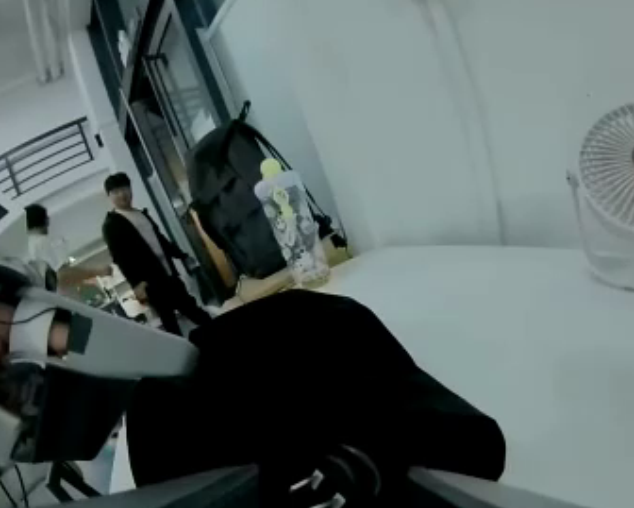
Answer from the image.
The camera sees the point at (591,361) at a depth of 14.6 centimeters.
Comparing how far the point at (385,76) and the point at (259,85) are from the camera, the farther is the point at (259,85).
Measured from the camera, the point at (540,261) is 33.0 centimeters away.
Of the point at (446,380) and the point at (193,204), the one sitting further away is the point at (193,204).
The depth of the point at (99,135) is 323.4 centimeters.
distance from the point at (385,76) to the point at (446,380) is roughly 55.9 centimeters
